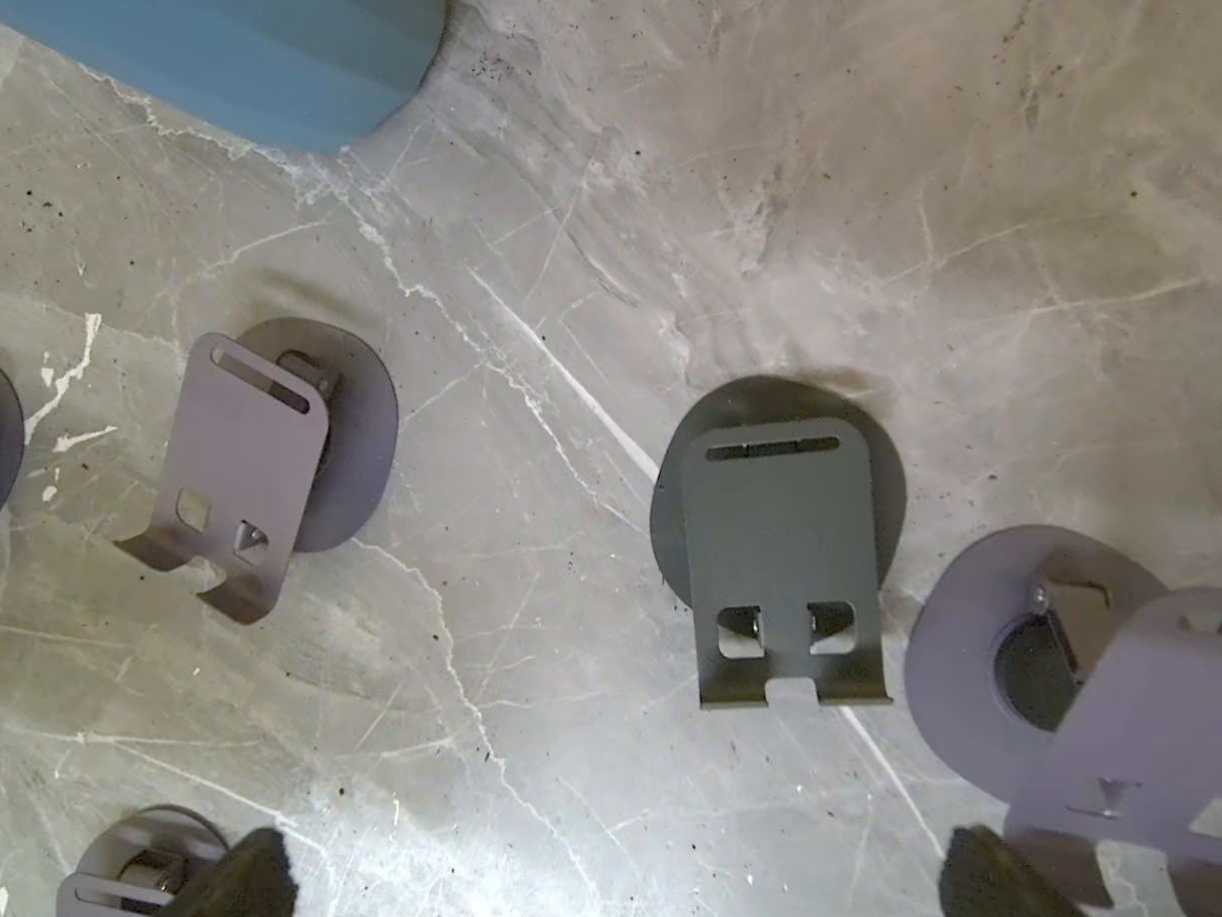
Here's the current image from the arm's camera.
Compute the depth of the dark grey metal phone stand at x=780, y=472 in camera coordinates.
approx. 218mm
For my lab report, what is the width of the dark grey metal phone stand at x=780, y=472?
approx. 81mm
